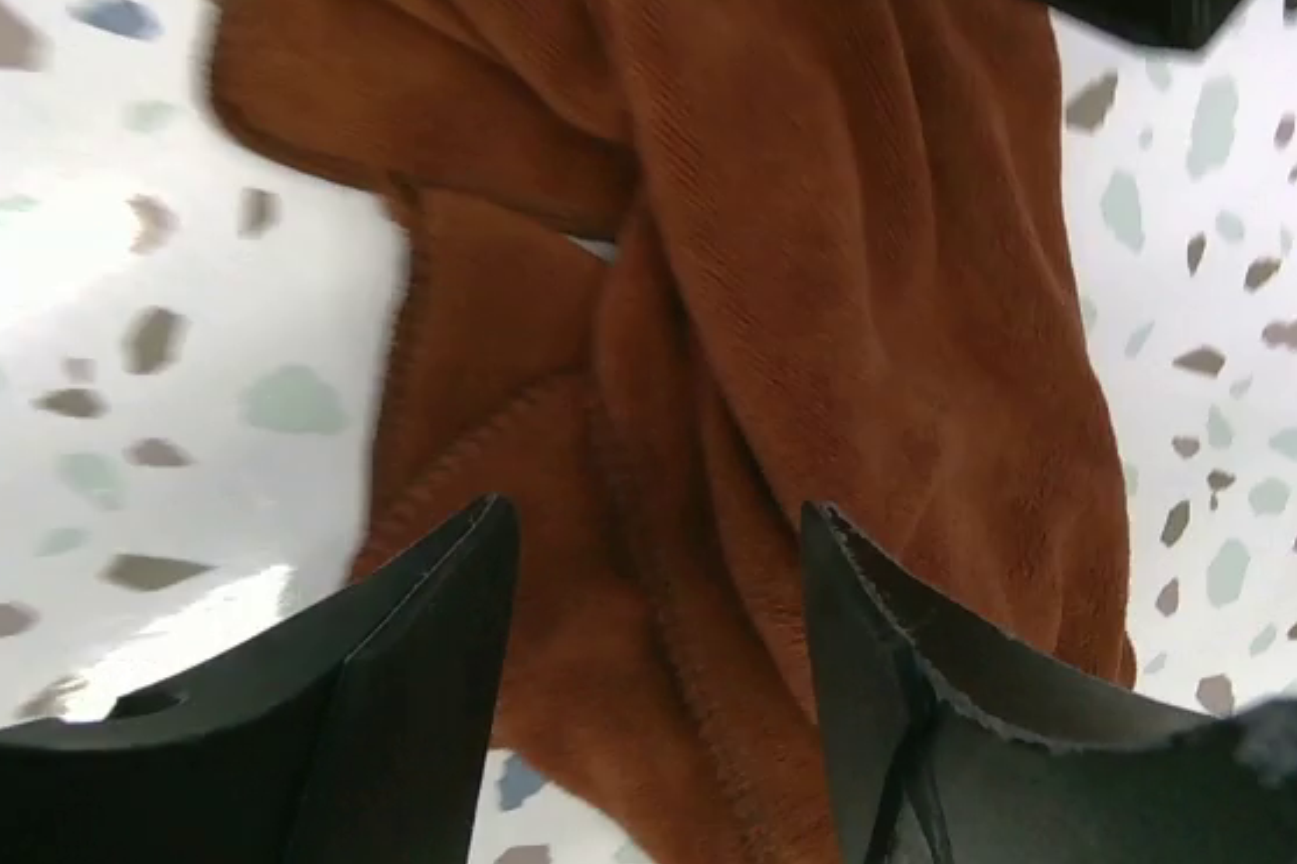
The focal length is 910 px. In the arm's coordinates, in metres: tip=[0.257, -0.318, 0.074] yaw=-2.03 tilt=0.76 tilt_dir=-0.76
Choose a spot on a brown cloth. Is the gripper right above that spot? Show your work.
Brown cloth: pixel (532, 22)
Spot straight below the gripper: (607, 462)
Error right in the picture ≈ -0.014 m
Error up in the picture ≈ 0.085 m
Picture right, in the arm's axes = (cos(yaw), sin(yaw)) = (cos(-2.03), sin(-2.03)) = (-0.443, -0.896)
Picture up, in the arm's axes = (-sin(yaw), cos(yaw)) = (0.896, -0.443)
Move = error right × picture right + error up × picture up = -0.014 × (-0.443, -0.896) + 0.085 × (0.896, -0.443) = (0.082, -0.025) m
Goal = tip + move = (0.257, -0.318) + (0.082, -0.025) = (0.339, -0.343) m
Distance to move = √(0.082² + (-0.025)²) = 0.086 m
Lined up (within 0.02 m)? 0.086 ≥ 0.02, so no
